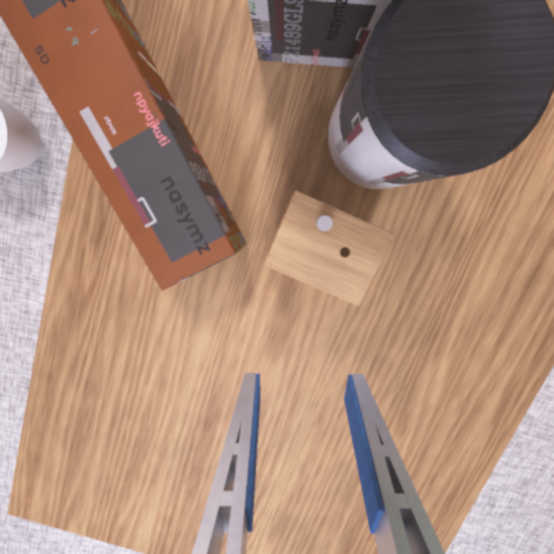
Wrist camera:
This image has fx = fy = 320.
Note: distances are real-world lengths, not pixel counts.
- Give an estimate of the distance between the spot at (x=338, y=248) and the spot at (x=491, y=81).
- 9.5 cm
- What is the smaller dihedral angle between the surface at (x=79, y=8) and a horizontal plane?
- 0°
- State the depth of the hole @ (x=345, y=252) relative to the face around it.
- 0.9 cm
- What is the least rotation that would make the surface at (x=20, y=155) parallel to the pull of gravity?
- 11°
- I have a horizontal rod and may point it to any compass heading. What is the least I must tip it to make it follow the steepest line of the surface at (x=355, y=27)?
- 90°
